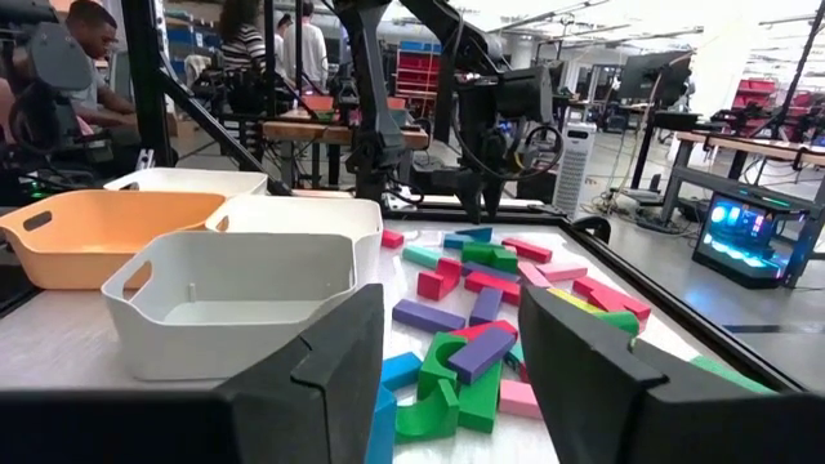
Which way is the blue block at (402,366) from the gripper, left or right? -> left
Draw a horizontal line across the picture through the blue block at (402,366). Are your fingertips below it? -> no
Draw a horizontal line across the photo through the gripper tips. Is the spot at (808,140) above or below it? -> above
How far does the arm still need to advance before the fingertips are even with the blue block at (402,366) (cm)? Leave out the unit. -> 20.1
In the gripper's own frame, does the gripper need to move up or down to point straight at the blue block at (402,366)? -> down
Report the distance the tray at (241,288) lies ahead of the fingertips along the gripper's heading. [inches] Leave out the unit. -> 12.1
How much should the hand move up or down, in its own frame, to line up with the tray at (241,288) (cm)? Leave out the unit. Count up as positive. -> -16.0
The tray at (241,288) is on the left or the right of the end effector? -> left
